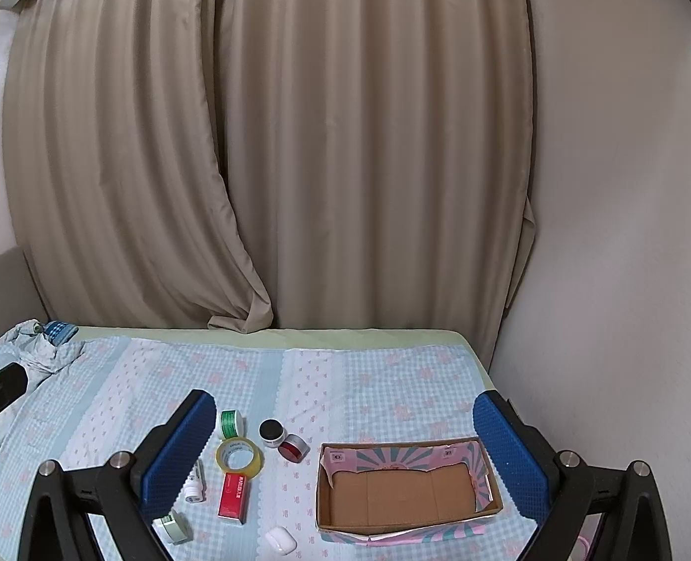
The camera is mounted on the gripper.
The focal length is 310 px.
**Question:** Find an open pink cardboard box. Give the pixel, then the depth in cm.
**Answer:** (406, 487), 47.3 cm

